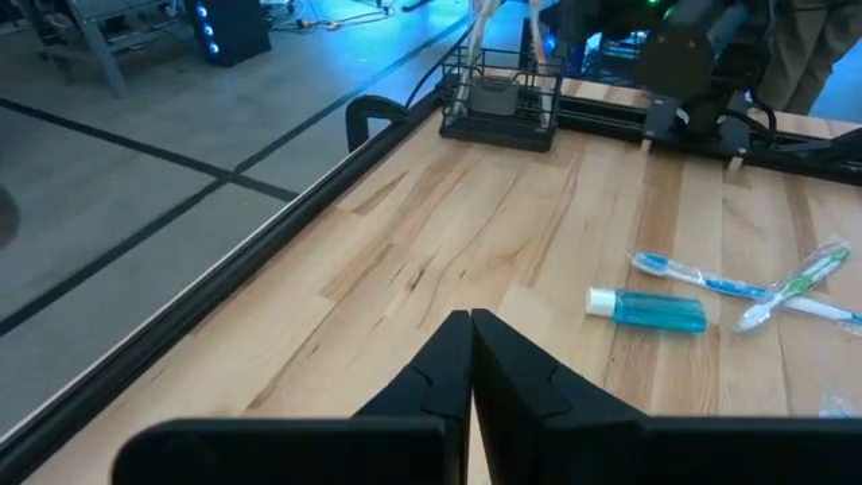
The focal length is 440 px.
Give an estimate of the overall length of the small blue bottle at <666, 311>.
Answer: approx. 9 centimetres
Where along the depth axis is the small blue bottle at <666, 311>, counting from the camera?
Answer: approx. 35 centimetres
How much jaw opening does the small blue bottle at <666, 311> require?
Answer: approx. 3 centimetres
